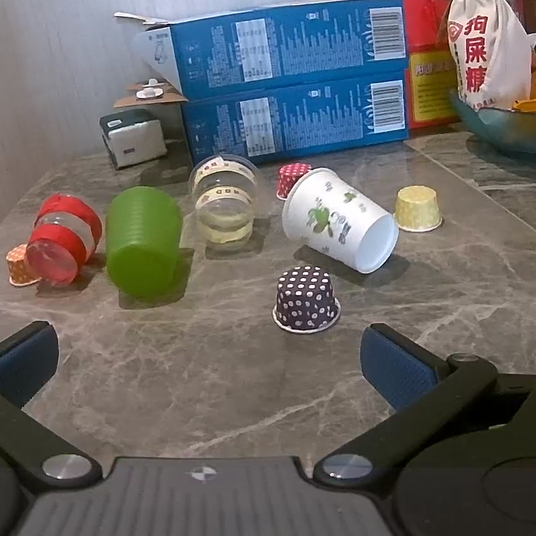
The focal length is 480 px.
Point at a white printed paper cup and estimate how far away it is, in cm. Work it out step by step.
Position in the image: (331, 215)
Endpoints: (289, 194), (395, 245)
Apparent span = sqrt((395 - 289)**2 + (245 - 194)**2) = 118 px
Actual span ~ 9.4 cm
Depth = focal length * actual span / apparent span = 480 * 9.4 / 118 = 38.2 cm
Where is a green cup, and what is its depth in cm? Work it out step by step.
Position in the image: (143, 218)
Endpoints: (144, 186), (144, 298)
Apparent span = 298 - 186 = 112 px
Actual span ~ 9.8 cm
Depth = focal length * actual span / apparent span = 480 * 9.8 / 112 = 42.0 cm
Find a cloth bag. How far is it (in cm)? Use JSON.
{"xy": [491, 47], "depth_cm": 44.8}
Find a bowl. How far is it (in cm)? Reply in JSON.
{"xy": [516, 134], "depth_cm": 43.5}
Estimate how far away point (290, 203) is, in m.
0.383
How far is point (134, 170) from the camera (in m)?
0.698
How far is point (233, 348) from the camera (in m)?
0.314
